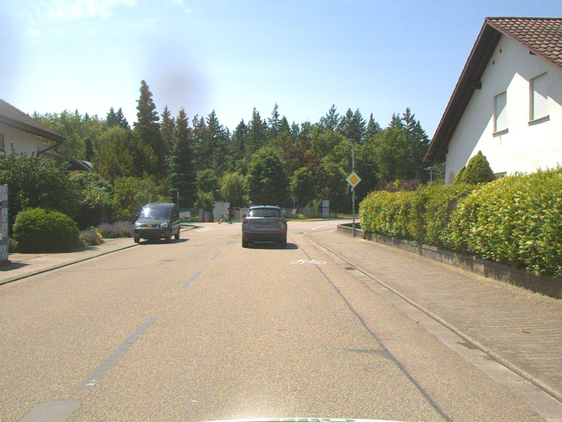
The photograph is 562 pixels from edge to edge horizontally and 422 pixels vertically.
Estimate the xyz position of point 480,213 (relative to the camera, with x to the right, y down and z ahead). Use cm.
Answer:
(416, 6, 1186)

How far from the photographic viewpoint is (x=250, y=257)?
1751 cm

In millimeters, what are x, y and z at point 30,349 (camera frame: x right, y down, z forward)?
(-2780, 1458, 6304)

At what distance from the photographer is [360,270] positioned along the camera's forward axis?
1444 cm

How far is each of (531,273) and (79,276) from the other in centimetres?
976

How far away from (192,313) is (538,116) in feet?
46.9

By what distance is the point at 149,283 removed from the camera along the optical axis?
11597 mm

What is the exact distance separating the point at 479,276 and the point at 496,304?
324 centimetres

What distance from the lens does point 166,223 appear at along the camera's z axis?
84.5 ft

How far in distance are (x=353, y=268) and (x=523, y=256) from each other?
5364 millimetres

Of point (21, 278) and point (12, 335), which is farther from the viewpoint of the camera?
point (21, 278)

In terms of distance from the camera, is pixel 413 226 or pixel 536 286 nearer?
pixel 536 286

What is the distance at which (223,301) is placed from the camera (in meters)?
9.36

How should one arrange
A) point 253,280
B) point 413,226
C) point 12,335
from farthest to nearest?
point 413,226 → point 253,280 → point 12,335

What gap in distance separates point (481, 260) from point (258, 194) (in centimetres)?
6370

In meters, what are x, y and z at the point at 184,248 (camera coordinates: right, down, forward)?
(-3.79, 1.40, 22.28)

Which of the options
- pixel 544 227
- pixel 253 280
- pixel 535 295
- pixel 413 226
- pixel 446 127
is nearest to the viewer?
pixel 544 227

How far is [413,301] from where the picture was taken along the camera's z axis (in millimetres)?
9435

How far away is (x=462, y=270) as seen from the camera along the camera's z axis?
13.2m

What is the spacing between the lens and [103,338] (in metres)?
6.74

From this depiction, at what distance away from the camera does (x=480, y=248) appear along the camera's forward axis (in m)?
11.9

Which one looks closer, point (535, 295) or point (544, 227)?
point (544, 227)

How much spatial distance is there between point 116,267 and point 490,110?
14.8m
